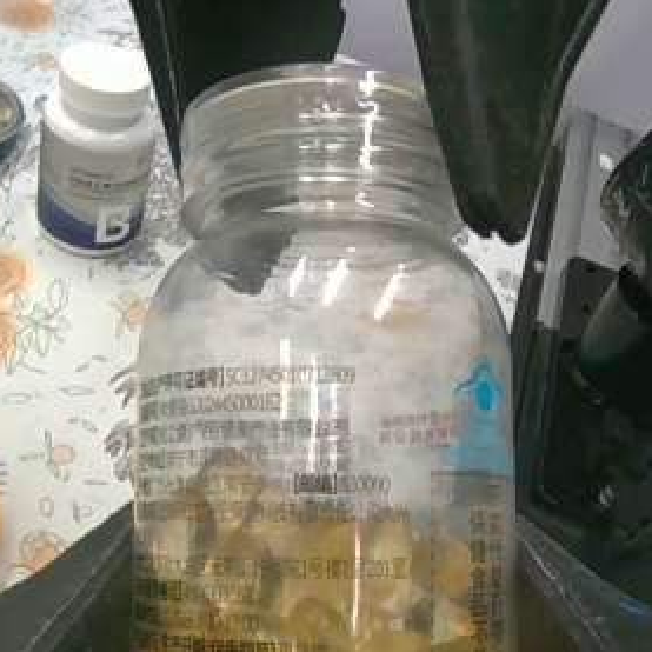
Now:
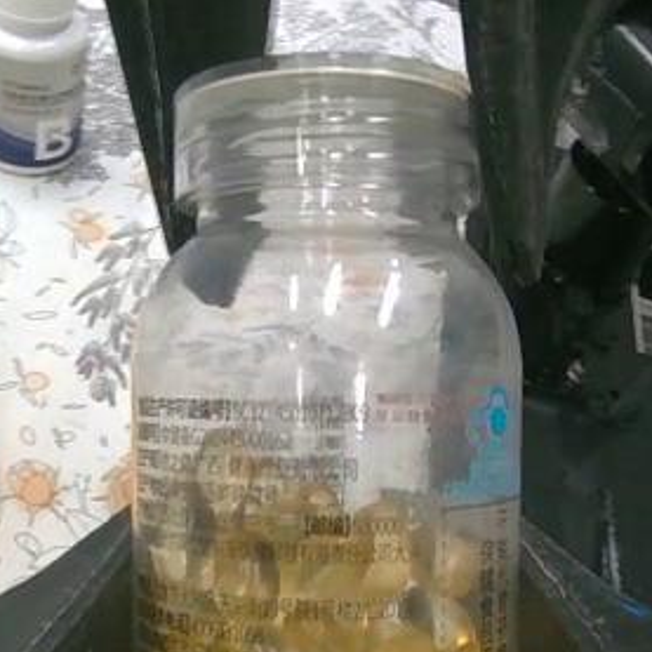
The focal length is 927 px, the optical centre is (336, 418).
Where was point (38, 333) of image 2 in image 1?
[72, 407]
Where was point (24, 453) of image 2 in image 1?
[40, 523]
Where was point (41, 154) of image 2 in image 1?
[100, 237]
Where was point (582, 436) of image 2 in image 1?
[608, 563]
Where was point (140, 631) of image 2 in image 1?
on the gripper
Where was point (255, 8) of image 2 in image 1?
moved
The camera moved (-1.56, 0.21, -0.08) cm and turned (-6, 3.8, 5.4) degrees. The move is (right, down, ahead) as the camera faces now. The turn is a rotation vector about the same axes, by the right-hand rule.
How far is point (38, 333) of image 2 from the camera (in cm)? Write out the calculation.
Match in image 1: (72, 407)
Lens distortion: small
With the camera's turn undone = (72, 407) rotated by (6, -3.8, -5.4) degrees = (-2, 337)
Parallax in x = -2 - 38 = -40 px
Pixels from centre = -2 - 336 = -338 px
Depth = (focal length × move right - pixels from centre × move ahead) / parallax = (927 × (-1.56) - (-338) × (-0.08)) / (-40) = (-1446.12 - 27.04) / (-40) = -1473.16 / (-40) = 36.8 cm
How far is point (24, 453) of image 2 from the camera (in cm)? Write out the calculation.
Match in image 1: (40, 523)
Lens distortion: small
With the camera's turn undone = (40, 523) rotated by (6, -3.8, -5.4) degrees = (-20, 458)
Parallax in x = -20 - 24 = -44 px
Pixels from centre = -20 - 336 = -356 px
Depth = (focal length × move right - pixels from centre × move ahead) / parallax = (927 × (-1.56) - (-356) × (-0.08)) / (-44) = (-1446.12 - 28.48) / (-44) = -1474.6 / (-44) = 33.5 cm
